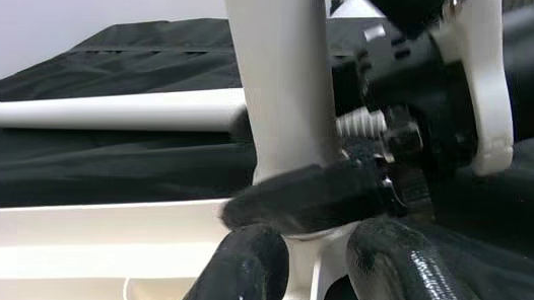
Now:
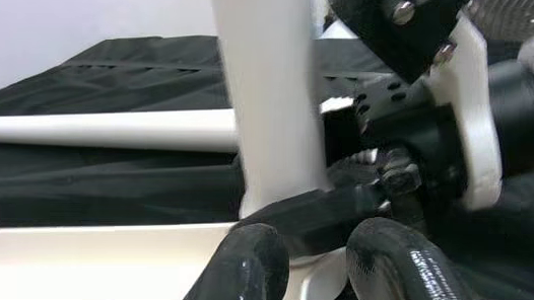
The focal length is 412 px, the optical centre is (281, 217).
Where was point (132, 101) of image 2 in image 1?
[140, 85]
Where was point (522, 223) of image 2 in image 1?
out of view
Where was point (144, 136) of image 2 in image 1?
[153, 117]
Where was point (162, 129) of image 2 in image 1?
[171, 109]
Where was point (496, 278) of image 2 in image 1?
[511, 249]
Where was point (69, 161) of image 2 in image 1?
[79, 144]
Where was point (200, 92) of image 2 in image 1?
[208, 74]
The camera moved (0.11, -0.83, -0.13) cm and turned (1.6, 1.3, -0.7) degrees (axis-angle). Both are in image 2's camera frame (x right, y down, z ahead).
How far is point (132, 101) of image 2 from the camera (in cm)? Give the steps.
Same point in image 1: (140, 85)
Lens distortion: small
Corrected for the turn = (140, 85) rotated by (-1.6, -1.3, 0.7) degrees = (132, 95)
Disparity in y = 95 − 101 = -6 px, too small to triangulate
Estimated depth ≈ 46.7 cm
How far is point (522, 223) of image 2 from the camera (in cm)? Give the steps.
Same point in image 1: out of view, so can't triangulate
Estimated depth ≈ 24.2 cm
